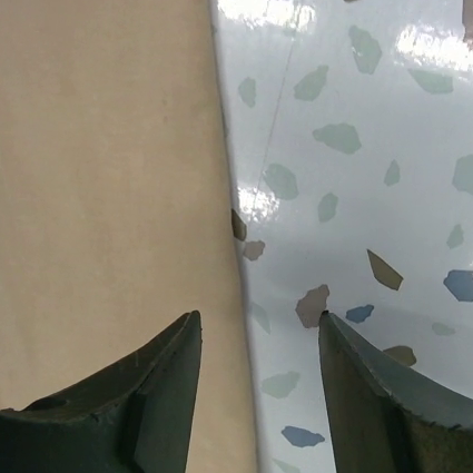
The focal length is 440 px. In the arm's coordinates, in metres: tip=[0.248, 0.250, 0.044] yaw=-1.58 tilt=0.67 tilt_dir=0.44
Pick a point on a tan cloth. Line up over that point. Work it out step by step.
Tan cloth: pixel (65, 185)
Where the gripper would land: (287, 291)
Offset right in the image: about -0.105 m
Offset up in the image: about 0.041 m
Image right, in the arm's axes = (cos(yaw), sin(yaw)) = (cos(-1.58), sin(-1.58)) = (-0.009, -1.000)
Image up, in the arm's axes = (-sin(yaw), cos(yaw)) = (1.000, -0.009)
Move = offset right * image right + offset up * image up = -0.105 * (-0.009, -1.000) + 0.041 * (1.000, -0.009) = (0.042, 0.105) m
Goal = tip + move = (0.248, 0.250) + (0.042, 0.105) = (0.290, 0.355) m
Length of the move = sqrt(0.042^2 + 0.105^2) = 0.113 m
Lined up to begin with (within 0.02 m)? 0.113 >= 0.02, so no
